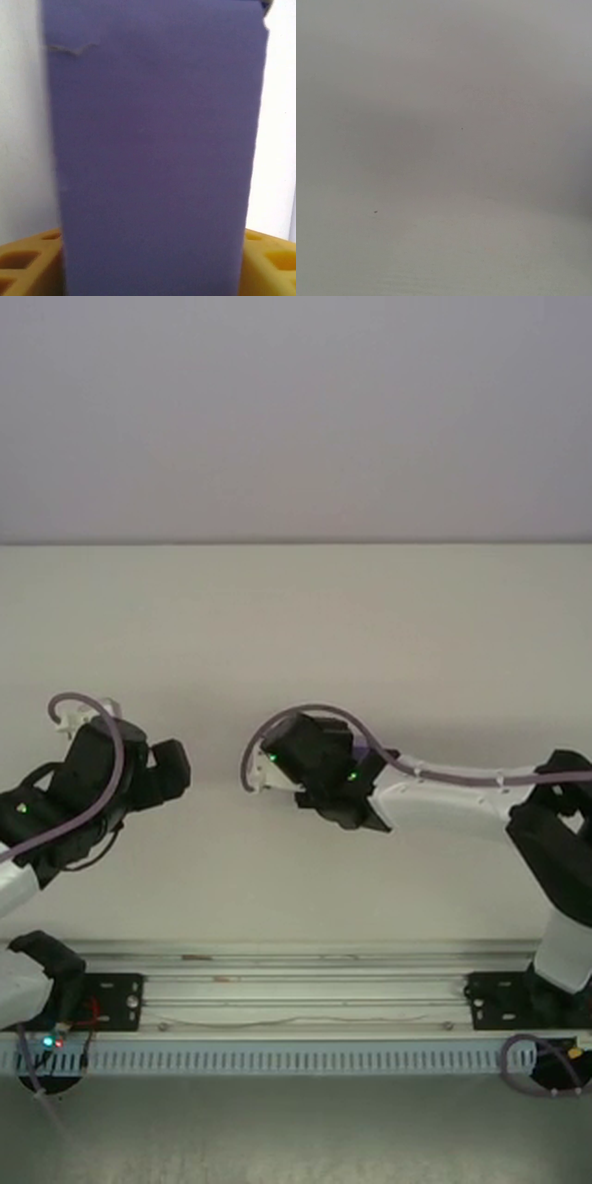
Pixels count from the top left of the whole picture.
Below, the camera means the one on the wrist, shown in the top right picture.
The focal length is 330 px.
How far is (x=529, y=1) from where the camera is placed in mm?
313

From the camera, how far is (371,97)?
0.837 feet

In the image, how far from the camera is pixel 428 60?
0.27 meters

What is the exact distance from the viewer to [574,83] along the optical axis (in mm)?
299

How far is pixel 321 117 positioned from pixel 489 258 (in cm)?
16.0

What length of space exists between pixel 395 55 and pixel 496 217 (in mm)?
151

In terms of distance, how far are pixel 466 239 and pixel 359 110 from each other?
0.410ft

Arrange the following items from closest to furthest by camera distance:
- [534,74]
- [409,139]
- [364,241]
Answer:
[364,241] < [409,139] < [534,74]

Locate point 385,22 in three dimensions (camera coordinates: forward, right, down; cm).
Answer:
(27.5, -4.8, -10.4)

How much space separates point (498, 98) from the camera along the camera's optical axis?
0.28 metres

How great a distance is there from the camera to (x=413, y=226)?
236mm

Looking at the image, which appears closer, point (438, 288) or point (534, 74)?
point (438, 288)

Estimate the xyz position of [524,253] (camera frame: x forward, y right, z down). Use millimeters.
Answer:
(247, 61, 80)

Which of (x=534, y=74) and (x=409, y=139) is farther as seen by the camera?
(x=534, y=74)

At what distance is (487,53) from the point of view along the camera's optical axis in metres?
0.29

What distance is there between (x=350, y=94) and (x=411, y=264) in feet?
0.43

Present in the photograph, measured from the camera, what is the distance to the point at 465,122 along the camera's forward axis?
0.27 m

